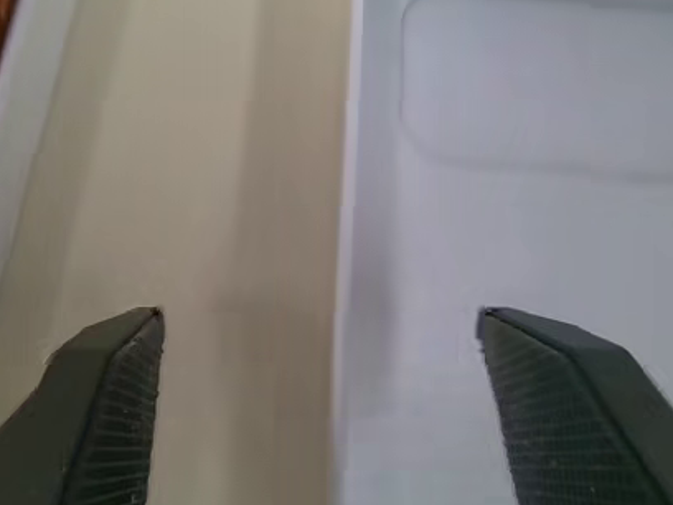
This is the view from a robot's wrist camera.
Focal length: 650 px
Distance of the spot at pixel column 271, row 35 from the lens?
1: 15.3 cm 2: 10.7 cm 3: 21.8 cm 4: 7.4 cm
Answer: 1
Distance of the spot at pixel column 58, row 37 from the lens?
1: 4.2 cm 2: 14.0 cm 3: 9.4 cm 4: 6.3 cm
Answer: 2
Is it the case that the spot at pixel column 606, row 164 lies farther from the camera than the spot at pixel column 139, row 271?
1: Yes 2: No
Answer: 1
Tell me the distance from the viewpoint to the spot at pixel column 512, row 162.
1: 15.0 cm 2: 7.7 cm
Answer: 1
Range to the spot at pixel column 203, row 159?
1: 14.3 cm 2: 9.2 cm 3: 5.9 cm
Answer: 1
